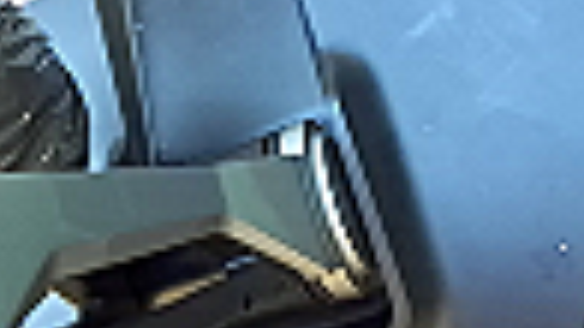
Query: What's the 3D distance the spot at (461, 229) to the spot at (151, 92)?
Result: 31 centimeters
Query: What's the 3D distance the spot at (44, 199) to the spot at (479, 134)?
Result: 29 centimeters
Query: What's the 3D distance the spot at (575, 74) to the spot at (205, 74)?
Result: 29 centimeters
Query: If you measured from the camera, would the spot at (44, 199) or the spot at (461, 229) be closer?
Result: the spot at (44, 199)
Query: The spot at (205, 74) farther than the spot at (575, 74) by?
Result: 13 centimeters
Query: Say the depth of the spot at (479, 134).
Result: 37 centimeters
